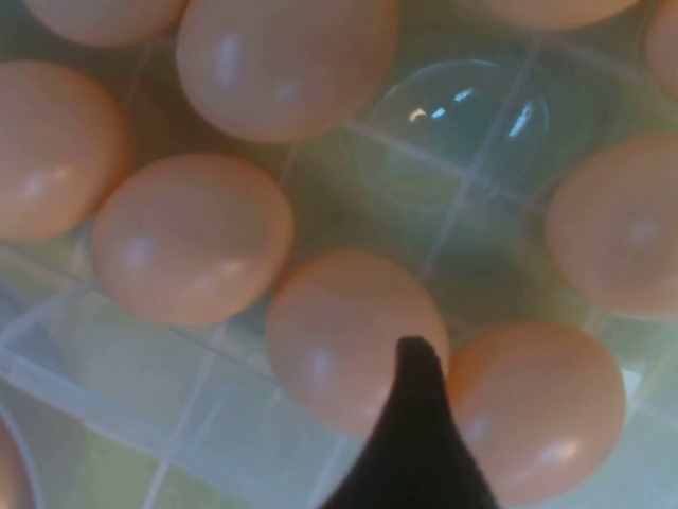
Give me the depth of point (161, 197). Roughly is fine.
6 inches

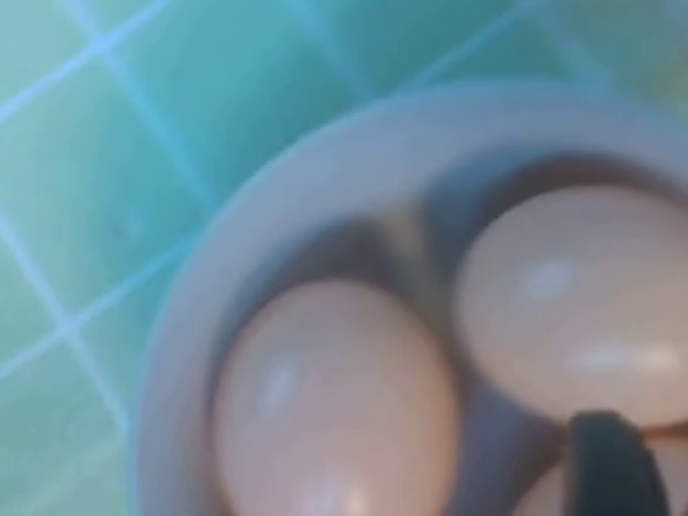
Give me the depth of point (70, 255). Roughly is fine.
10 inches

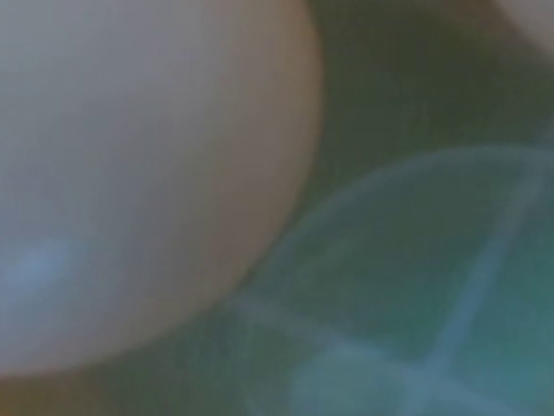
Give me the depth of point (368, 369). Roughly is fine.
6 inches

